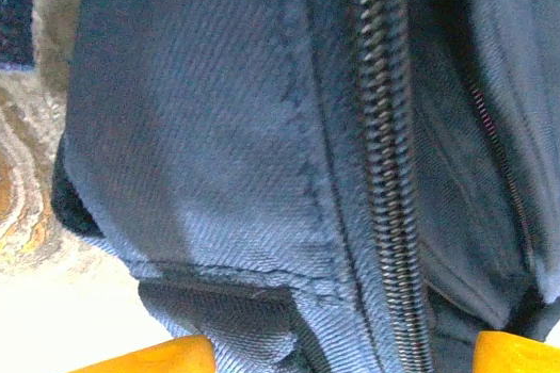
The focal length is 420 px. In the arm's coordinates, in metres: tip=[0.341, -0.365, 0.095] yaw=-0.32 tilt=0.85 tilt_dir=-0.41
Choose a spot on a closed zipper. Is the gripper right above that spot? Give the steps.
Closed zipper: at (389, 177)
Where the gripper would land: (336, 353)
Gap right in the picture ≈ -0.001 m
Gap up in the picture ≈ 0.048 m
Picture right, in the arm's axes = (cos(yaw), sin(yaw)) = (cos(-0.32), sin(-0.32)) = (0.949, -0.315)
Picture up, in the arm's axes = (-sin(yaw), cos(yaw)) = (0.315, 0.949)
Move = gap right * picture right + gap up * picture up = -0.001 * (0.949, -0.315) + 0.048 * (0.315, 0.949) = (0.014, 0.046) m
Target = tip + move = (0.341, -0.365) + (0.014, 0.046) = (0.355, -0.319) m
Length of the move = sqrt(0.014^2 + 0.046^2) = 0.048 m
Lined up (within 0.02 m)? 0.048 >= 0.02, so no
